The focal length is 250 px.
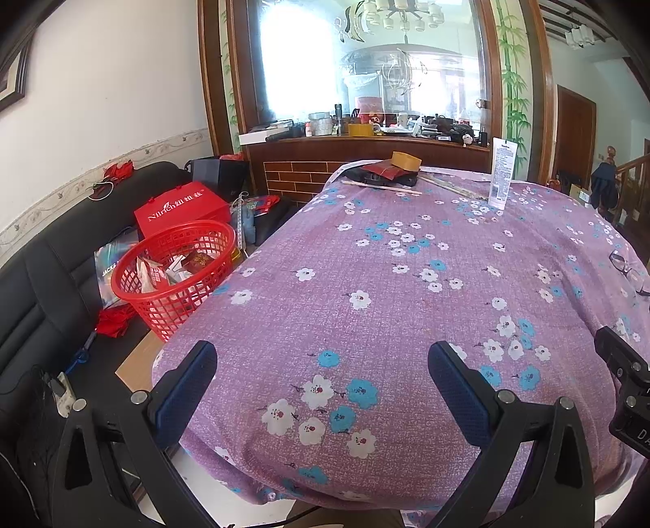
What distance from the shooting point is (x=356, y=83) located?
952 millimetres

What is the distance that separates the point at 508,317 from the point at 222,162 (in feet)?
4.06

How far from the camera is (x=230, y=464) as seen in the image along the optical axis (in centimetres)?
13.8

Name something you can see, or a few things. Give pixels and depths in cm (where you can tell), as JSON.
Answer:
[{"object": "tape roll", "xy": [406, 160], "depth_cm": 54.1}, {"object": "red gift box", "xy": [183, 209], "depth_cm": 85.6}, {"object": "purple flowered cloth", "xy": [386, 292], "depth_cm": 26.6}, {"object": "cluttered wooden counter", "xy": [365, 141], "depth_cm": 91.2}, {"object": "red mesh basket", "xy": [175, 275]}, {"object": "black sofa", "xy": [37, 284]}]

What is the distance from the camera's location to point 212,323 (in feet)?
0.78

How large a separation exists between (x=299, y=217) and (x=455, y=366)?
386mm

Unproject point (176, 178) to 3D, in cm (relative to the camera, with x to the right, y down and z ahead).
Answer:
(-77.2, -48.4, 108.5)

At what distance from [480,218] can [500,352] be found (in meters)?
0.33

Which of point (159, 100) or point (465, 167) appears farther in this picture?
point (159, 100)

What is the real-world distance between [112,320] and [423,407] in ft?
3.28

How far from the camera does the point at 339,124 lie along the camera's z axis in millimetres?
1024

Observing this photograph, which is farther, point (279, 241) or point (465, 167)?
point (465, 167)

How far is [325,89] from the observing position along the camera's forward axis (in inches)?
40.82

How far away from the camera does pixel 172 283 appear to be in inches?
13.59

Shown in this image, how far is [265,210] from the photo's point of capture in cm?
108.0

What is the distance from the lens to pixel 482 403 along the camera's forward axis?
6.0 cm

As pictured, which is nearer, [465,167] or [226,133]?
[465,167]

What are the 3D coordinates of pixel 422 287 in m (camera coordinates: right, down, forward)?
(0.112, 0.019, 0.266)
